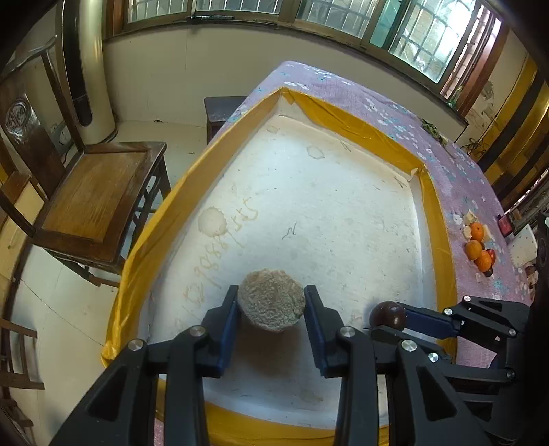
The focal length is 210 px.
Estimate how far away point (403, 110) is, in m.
0.49
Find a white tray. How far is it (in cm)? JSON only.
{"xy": [343, 213], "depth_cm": 18.8}
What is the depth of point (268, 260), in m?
0.15
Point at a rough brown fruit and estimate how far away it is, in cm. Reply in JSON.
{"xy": [270, 300], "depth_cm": 10.3}
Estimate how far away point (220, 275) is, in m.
0.13
